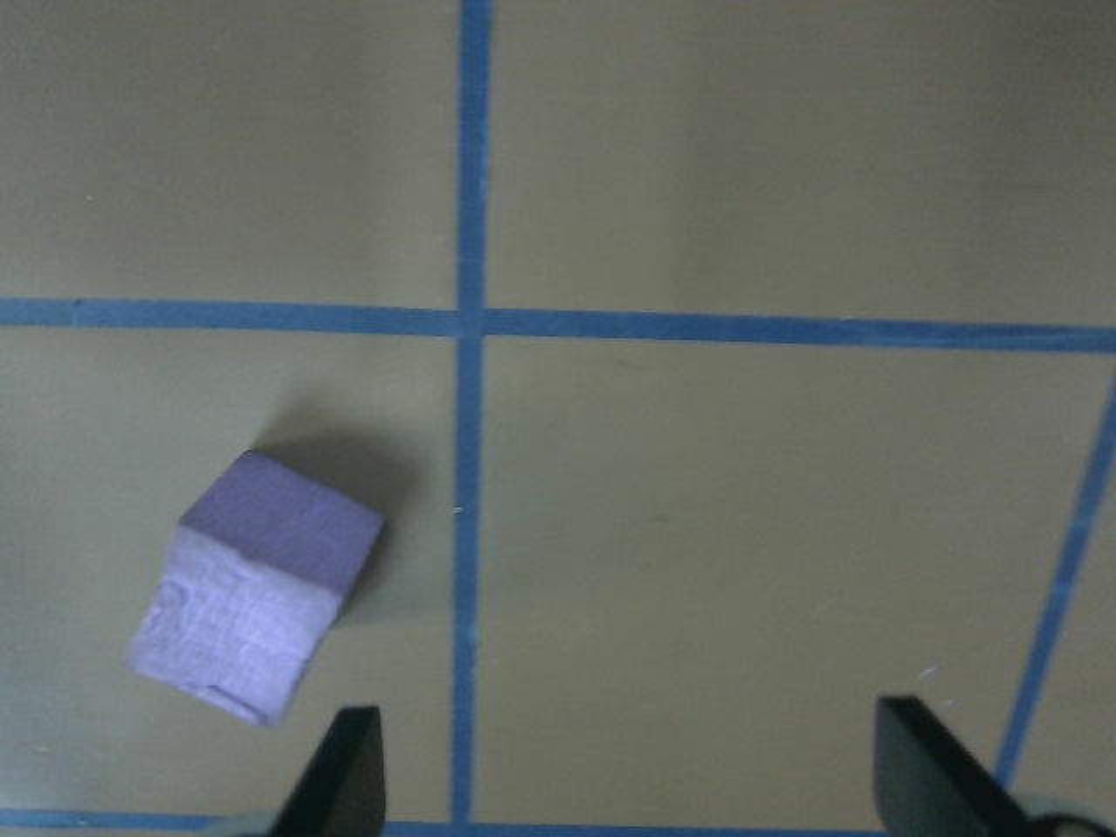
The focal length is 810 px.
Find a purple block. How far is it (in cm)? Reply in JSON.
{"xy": [253, 585], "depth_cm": 25.5}
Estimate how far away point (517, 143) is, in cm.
26.9
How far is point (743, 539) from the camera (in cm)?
32.1
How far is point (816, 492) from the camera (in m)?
0.314
